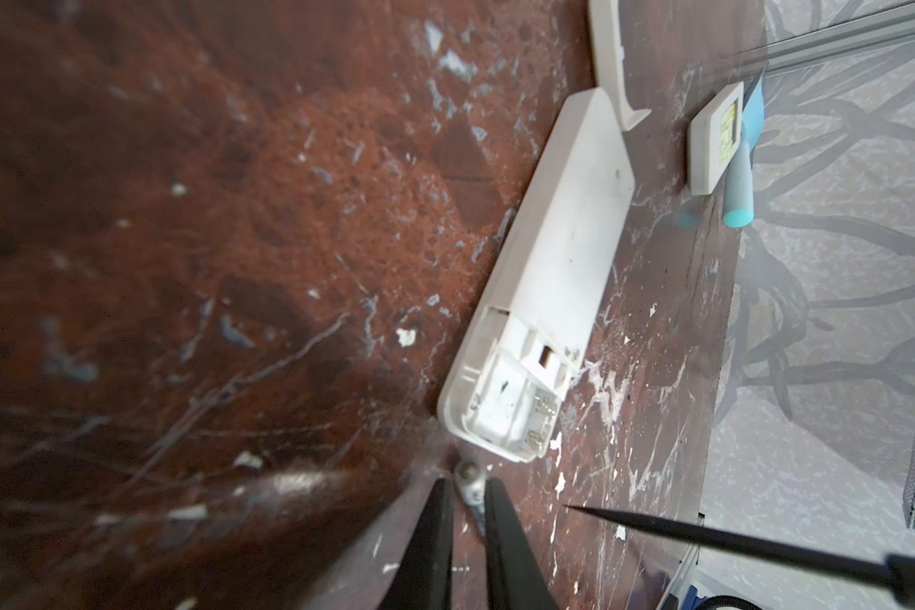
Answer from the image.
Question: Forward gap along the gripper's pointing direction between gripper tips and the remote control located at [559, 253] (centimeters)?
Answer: 4.6 cm or so.

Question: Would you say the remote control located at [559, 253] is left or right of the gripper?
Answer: right

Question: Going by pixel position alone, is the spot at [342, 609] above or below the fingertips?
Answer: In the picture, the spot at [342, 609] is below the fingertips.

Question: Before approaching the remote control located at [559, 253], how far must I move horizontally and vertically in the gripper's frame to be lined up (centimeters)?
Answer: Move 3.1 cm right and 5.1 cm up.

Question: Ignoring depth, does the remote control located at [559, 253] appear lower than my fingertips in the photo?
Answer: No.

